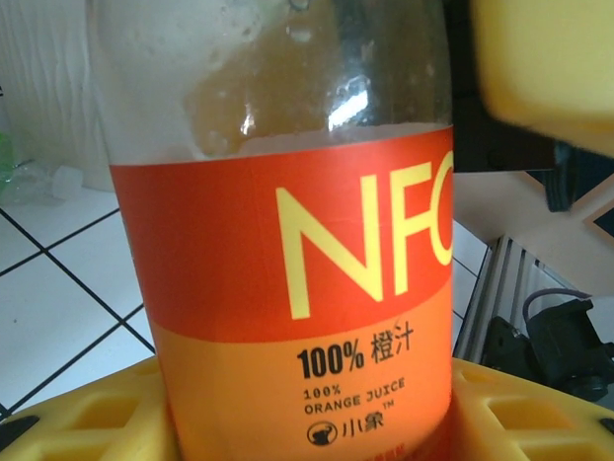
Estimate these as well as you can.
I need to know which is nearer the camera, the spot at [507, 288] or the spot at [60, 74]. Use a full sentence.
Depth-wise, of the spot at [507, 288] and the spot at [60, 74], the nearer is the spot at [60, 74].
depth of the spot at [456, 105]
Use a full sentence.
The distance between the lens and the spot at [456, 105] is 12.3 cm.
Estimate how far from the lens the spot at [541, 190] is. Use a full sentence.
The distance between the lens and the spot at [541, 190] is 64.6 cm.
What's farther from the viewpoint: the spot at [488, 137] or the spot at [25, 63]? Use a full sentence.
Of the spot at [488, 137] and the spot at [25, 63], the camera is farther from the spot at [25, 63].
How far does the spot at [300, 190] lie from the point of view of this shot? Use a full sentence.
The range from the camera to the spot at [300, 190] is 4.8 cm.
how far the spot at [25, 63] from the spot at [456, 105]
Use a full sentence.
As the crow flies, the spot at [25, 63] to the spot at [456, 105] is 35.1 cm.
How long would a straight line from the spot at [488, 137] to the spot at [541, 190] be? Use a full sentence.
The estimated distance from the spot at [541, 190] to the spot at [488, 137] is 62.5 cm.
